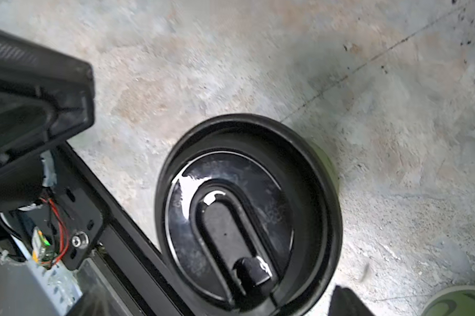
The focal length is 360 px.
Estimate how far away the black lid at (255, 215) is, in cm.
15.3
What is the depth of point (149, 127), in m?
0.315
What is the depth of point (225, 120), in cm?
16.3
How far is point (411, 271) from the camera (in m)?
0.224
